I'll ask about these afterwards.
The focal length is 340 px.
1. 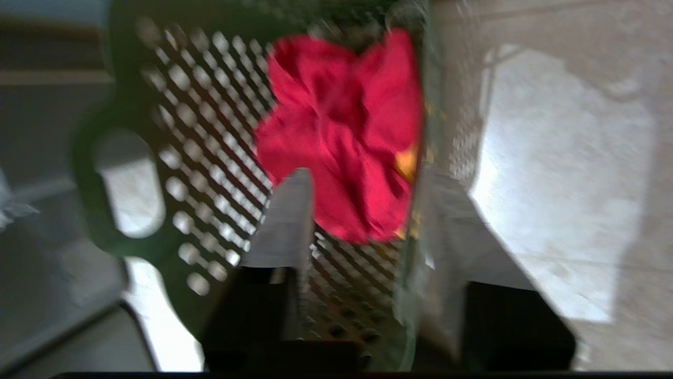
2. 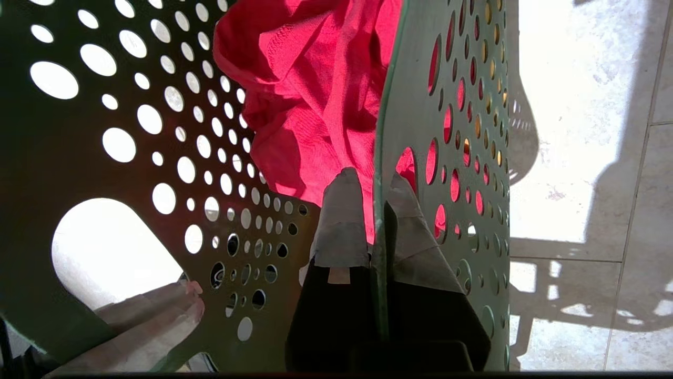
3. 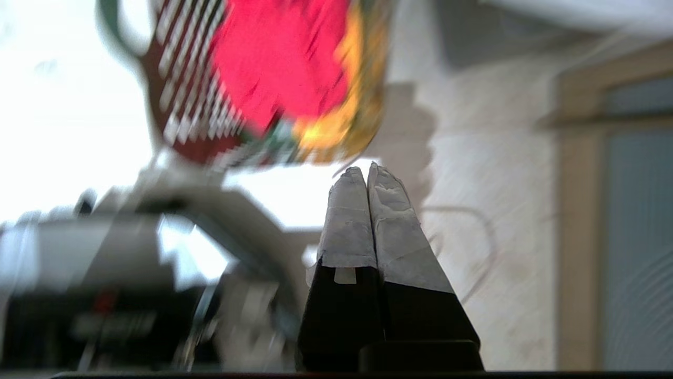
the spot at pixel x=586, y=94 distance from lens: 23 inches
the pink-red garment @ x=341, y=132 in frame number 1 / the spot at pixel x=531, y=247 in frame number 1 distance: 14 inches
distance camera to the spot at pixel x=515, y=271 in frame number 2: 20 inches
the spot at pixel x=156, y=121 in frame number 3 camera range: 15 inches
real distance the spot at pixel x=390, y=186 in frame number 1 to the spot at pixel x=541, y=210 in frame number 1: 11 inches
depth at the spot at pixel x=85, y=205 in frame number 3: 28 inches
